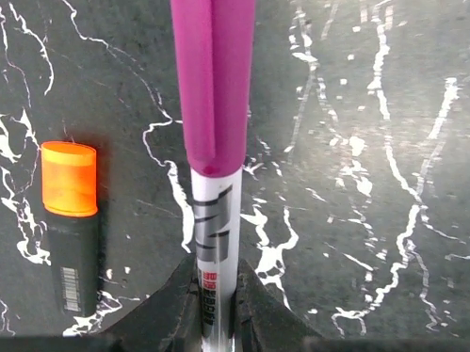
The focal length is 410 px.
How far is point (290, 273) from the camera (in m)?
0.229
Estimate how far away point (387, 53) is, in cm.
17.4
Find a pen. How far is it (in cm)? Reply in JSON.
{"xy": [69, 161], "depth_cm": 19.3}
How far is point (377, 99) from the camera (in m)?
0.183
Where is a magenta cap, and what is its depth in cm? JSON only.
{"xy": [210, 8], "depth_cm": 5.2}
